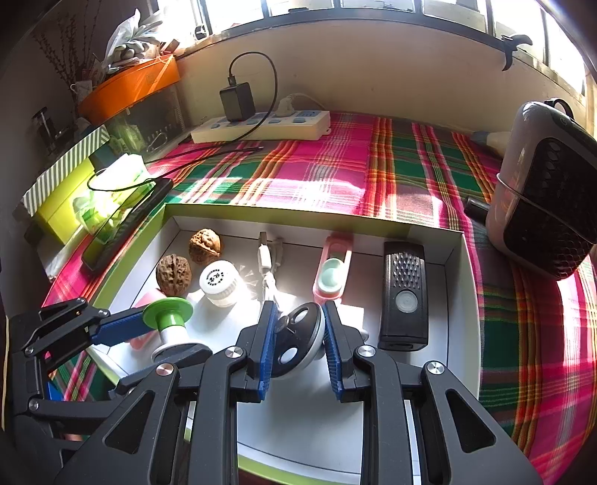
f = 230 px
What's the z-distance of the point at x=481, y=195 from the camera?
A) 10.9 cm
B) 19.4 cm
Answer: B) 19.4 cm
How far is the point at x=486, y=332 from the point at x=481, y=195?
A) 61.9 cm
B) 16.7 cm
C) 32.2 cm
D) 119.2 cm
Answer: B) 16.7 cm
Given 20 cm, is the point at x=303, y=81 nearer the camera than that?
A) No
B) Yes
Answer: A) No
